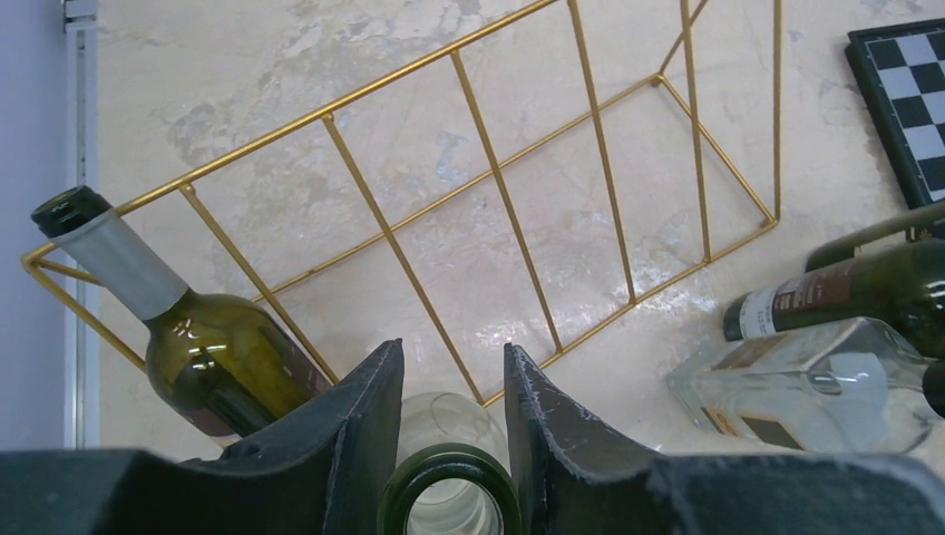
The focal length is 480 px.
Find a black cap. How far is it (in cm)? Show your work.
Pixel: (77, 205)
Edge pixels: (61, 194), (80, 227)
Apparent size = sqrt((80 - 61)**2 + (227 - 194)**2) = 38 px
Physical size ~ 1.7 cm
Depth = focal length * physical size / apparent size = 480 * 1.7 / 38 = 21.5 cm
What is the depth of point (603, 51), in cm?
52.6
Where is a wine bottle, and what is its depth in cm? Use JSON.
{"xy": [916, 225], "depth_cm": 35.6}
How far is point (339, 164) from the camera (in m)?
0.483
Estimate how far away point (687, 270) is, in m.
0.465
